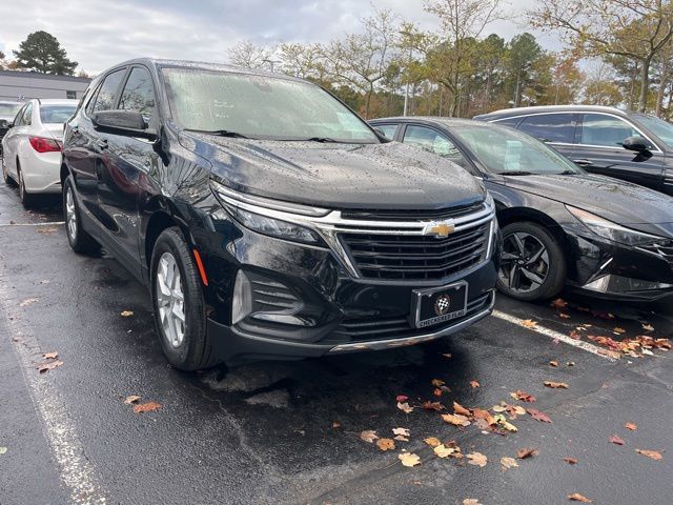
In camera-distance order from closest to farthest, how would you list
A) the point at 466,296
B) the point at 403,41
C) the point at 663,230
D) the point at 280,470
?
the point at 280,470
the point at 466,296
the point at 663,230
the point at 403,41

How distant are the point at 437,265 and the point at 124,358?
6.80ft

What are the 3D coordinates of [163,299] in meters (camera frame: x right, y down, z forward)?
(-1.05, 0.29, 3.21)

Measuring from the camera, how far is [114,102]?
453 centimetres

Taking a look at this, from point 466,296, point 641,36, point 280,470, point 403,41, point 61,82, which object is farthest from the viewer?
point 61,82

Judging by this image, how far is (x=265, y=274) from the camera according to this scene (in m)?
2.51

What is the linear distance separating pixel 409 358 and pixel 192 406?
57.1 inches

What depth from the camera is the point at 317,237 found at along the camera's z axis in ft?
8.27

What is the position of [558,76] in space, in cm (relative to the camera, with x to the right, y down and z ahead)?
(1841, -1458, 4366)

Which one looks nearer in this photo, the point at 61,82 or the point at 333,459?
the point at 333,459

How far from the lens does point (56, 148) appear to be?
23.6 feet

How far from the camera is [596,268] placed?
418 cm

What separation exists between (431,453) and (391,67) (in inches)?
1176

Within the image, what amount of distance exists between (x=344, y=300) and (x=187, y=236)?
0.93 m

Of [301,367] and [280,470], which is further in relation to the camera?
[301,367]

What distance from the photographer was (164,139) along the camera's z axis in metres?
3.25

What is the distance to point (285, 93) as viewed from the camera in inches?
164

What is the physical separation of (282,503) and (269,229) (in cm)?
120

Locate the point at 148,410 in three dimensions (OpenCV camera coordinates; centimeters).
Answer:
(-99, 84, 278)

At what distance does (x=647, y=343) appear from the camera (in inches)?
157

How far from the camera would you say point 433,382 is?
128 inches

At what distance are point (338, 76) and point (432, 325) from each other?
102 ft

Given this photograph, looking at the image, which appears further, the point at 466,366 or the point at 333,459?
the point at 466,366
